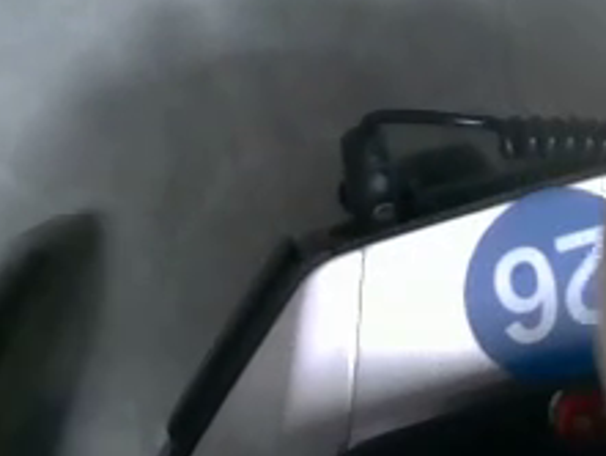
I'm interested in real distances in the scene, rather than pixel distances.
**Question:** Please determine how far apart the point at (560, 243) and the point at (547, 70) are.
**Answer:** 27.6 cm.

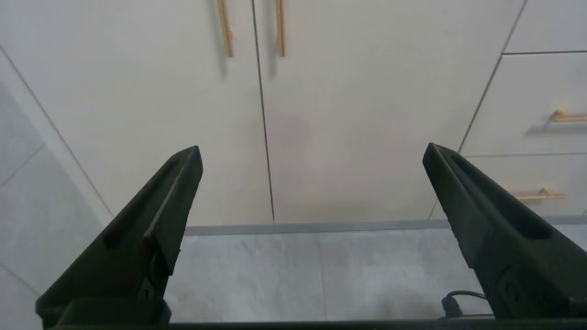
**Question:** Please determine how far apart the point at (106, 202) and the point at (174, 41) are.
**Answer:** 44.8 cm.

